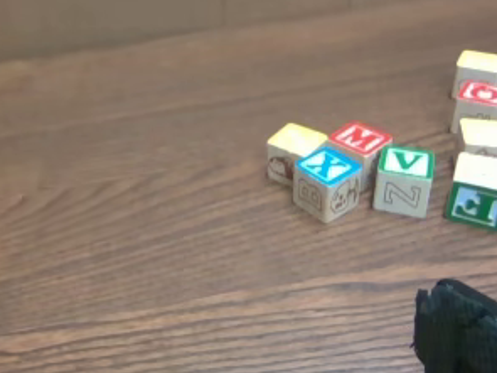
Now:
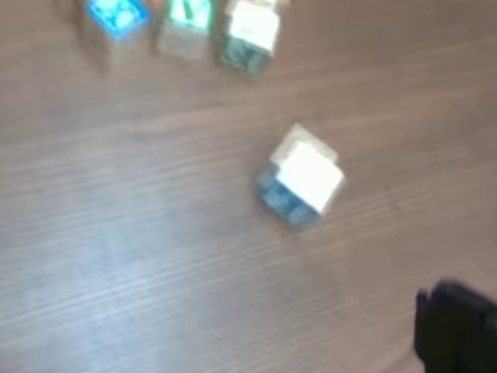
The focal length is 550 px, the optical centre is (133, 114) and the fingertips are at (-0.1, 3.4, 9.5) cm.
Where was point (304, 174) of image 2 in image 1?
out of view
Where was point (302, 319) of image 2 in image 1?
out of view
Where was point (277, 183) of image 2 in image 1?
out of view
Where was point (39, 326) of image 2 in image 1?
out of view
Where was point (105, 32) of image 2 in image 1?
[316, 184]
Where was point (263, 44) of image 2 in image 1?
out of view
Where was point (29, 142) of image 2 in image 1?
[245, 291]
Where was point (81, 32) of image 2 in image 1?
[293, 195]
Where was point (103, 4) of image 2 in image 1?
[312, 161]
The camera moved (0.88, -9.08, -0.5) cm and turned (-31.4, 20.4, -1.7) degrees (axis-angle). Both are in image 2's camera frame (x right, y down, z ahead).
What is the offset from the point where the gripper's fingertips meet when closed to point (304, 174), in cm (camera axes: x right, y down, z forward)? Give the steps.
Same point in image 1: out of view, so can't triangulate
Estimated depth ~ 29.2 cm
Right of the camera = (x - centre x) * depth / focal length = (304 - 133) * 29.2 / 550 = 9.1 cm
Down from the camera = (y - centre y) * depth / focal length = (174 - 114) * 29.2 / 550 = 3.2 cm
Offset = (right, down, depth) - fingertips = (9.1, 3.2, 29.2) - (-0.1, 3.4, 9.5) = (9.2, -0.2, 19.7) cm
Between the fingers? no
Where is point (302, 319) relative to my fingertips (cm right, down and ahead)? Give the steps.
Same point in image 1: out of view, so can't triangulate
Estimated depth ~ 28.9 cm
Right of the camera ~ 9.0 cm
Down from the camera ~ 10.9 cm
Offset = (right, down, depth) - fingertips = (9.0, 10.9, 28.9) - (-0.1, 3.4, 9.5) = (9.1, 7.5, 19.4) cm
Between the fingers? no
